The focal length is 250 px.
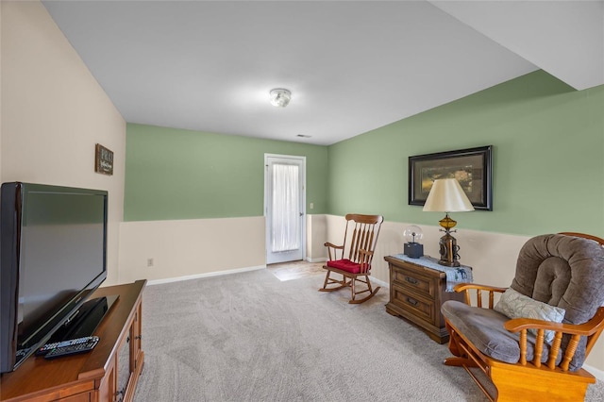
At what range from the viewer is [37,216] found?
1.02 meters

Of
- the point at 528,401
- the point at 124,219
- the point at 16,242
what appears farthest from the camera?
the point at 124,219

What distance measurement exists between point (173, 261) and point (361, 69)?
11.9ft

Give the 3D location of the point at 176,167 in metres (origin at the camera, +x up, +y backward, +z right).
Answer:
(0.52, -3.93, -1.95)

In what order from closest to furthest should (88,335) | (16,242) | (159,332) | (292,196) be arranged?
1. (16,242)
2. (88,335)
3. (159,332)
4. (292,196)

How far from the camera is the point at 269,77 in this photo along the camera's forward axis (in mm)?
2291

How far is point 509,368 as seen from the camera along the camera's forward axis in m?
1.45

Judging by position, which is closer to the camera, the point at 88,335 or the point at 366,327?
the point at 88,335

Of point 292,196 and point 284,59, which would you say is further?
point 292,196

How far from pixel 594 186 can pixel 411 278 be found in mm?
1549

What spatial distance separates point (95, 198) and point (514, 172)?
3362 millimetres

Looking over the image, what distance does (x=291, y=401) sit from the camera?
1598 mm

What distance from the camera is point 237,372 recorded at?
186cm

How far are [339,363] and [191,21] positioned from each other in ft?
8.52

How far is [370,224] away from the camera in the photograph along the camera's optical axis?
3.43 meters

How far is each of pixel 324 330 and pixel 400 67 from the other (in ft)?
8.08

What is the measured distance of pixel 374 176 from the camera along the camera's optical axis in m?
3.97

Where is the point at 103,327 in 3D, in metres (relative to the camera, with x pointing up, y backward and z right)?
(-0.64, -1.27, -1.00)

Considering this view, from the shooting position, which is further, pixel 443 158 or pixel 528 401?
pixel 443 158

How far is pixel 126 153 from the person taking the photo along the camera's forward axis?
11.9 feet

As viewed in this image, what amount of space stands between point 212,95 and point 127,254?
8.43 ft

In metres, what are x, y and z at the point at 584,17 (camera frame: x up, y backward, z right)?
(0.90, -1.24, 1.39)

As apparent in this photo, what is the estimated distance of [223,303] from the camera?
306 centimetres
